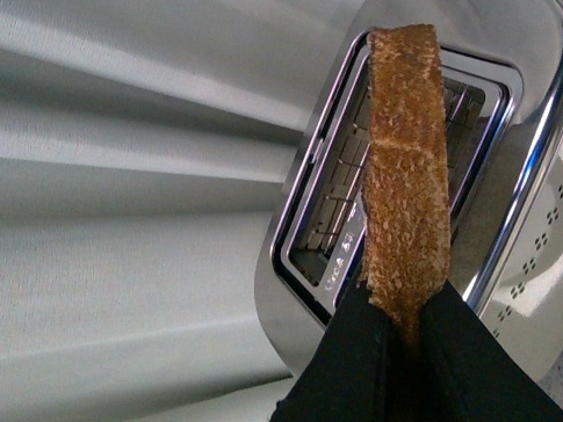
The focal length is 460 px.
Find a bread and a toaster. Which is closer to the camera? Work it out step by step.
Bread: at (404, 191), depth ≈ 8.1 cm
Toaster: at (556, 124), depth ≈ 19.4 cm
Depths: 8.1 < 19.4
Closer: bread
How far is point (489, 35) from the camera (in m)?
0.218
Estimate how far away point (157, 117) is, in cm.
32.8
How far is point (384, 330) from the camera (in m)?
0.072
